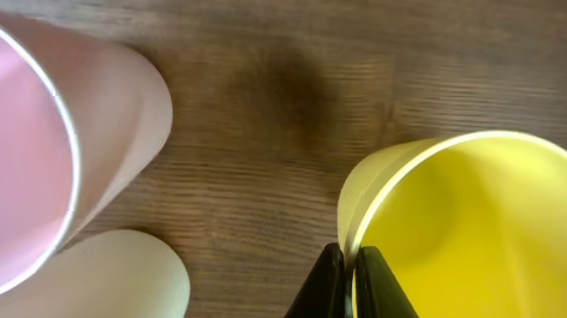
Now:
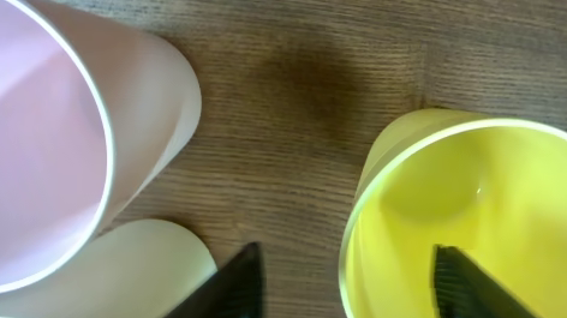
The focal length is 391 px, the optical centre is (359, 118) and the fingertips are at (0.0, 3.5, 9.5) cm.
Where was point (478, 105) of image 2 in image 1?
[443, 112]
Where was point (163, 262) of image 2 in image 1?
[134, 272]
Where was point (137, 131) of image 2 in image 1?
[105, 142]
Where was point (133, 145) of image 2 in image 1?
[102, 157]
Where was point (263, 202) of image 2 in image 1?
[234, 210]
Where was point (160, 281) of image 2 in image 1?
[130, 291]
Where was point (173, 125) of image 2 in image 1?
[143, 135]
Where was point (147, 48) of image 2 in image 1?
[116, 61]
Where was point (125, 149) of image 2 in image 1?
[93, 160]
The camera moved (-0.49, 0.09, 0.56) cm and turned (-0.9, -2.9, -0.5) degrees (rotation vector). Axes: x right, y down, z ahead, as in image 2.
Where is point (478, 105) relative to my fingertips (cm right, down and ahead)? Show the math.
Same point in image 1: (443, 112)
Lens distortion: small
With the camera's turn undone = (443, 112) rotated by (0.9, 2.9, 0.5) degrees = (464, 107)
Disparity in x = 464 - 478 = -14 px
Pixels from centre = 464 - 359 = 105 px
Depth = (focal length * move right - pixels from centre * move ahead) / disparity = (391 * (-0.49) - 105 * 0.56) / (-14) = (-191.59 - 58.8) / (-14) = -250.39 / (-14) = 17.9 cm
Right of the camera = (x - centre x) * depth / focal length = (478 - 359) * 17.9 / 391 = 5.4 cm
Down from the camera = (y - centre y) * depth / focal length = (105 - 118) * 17.9 / 391 = -0.6 cm
Offset = (right, down, depth) - fingertips = (5.4, -0.6, 17.9) - (0.0, 3.5, 9.5) = (5.4, -4.1, 8.4) cm
Would closing now pinch that exact spot? no
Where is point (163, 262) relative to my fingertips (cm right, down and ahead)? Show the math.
Same point in image 1: (134, 272)
Lens distortion: small
With the camera's turn undone = (134, 272) rotated by (0.9, 2.9, 0.5) degrees = (160, 259)
Disparity in x = 160 - 163 = -3 px, too small to triangulate
Depth ~ 15.3 cm
Right of the camera = (x - centre x) * depth / focal length = (163 - 359) * 15.3 / 391 = -7.7 cm
Down from the camera = (y - centre y) * depth / focal length = (262 - 118) * 15.3 / 391 = 5.6 cm
Offset = (right, down, depth) - fingertips = (-7.7, 5.6, 15.3) - (0.0, 3.5, 9.5) = (-7.7, 2.1, 5.8) cm
Would closing now pinch that exact spot? no
